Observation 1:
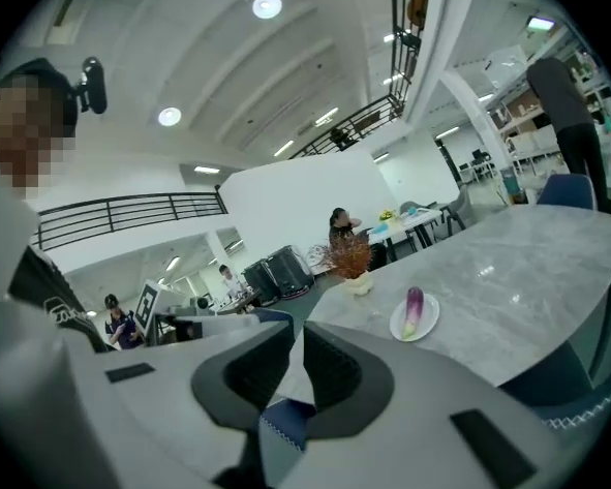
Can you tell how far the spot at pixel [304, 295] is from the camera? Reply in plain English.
The camera is separated from the spot at pixel [304, 295] by 11.3 feet.
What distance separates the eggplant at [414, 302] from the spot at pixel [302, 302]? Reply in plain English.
Measured in 3D, the distance from the eggplant at [414, 302] to the spot at pixel [302, 302] is 10.5 feet.
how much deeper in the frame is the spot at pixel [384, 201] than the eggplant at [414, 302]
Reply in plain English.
From the camera, the spot at pixel [384, 201] is more distant than the eggplant at [414, 302] by 8.4 feet.
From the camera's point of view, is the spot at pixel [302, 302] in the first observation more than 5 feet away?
Yep.
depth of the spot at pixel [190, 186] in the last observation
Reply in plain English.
The camera depth at the spot at pixel [190, 186] in the last observation is 16.8 feet.
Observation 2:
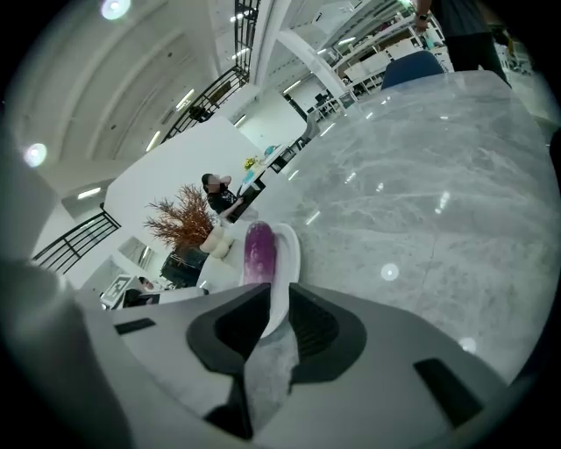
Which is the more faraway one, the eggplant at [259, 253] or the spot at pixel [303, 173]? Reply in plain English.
Of the eggplant at [259, 253] and the spot at pixel [303, 173], the one sitting further away is the spot at pixel [303, 173].
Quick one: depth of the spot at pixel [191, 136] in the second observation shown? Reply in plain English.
In camera coordinates, the spot at pixel [191, 136] in the second observation shown has a depth of 7.5 feet.
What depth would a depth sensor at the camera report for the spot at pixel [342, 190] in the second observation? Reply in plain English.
The spot at pixel [342, 190] in the second observation is at a depth of 0.6 feet.
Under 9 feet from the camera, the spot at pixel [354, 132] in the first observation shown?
Nope.
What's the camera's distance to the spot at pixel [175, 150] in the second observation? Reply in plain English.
By my estimate, the spot at pixel [175, 150] in the second observation is 7.5 feet from the camera.
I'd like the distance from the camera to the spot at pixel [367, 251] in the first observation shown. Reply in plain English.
The camera is separated from the spot at pixel [367, 251] in the first observation shown by 1.9 feet.
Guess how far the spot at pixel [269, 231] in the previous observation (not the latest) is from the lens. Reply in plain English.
The camera depth at the spot at pixel [269, 231] in the previous observation (not the latest) is 13.5 feet.
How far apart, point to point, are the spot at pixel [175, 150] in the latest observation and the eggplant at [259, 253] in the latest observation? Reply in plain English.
The vector from the spot at pixel [175, 150] in the latest observation to the eggplant at [259, 253] in the latest observation has a length of 11.5 feet.
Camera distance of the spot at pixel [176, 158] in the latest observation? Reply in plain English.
The estimated depth of the spot at pixel [176, 158] in the latest observation from the camera is 7.7 feet.
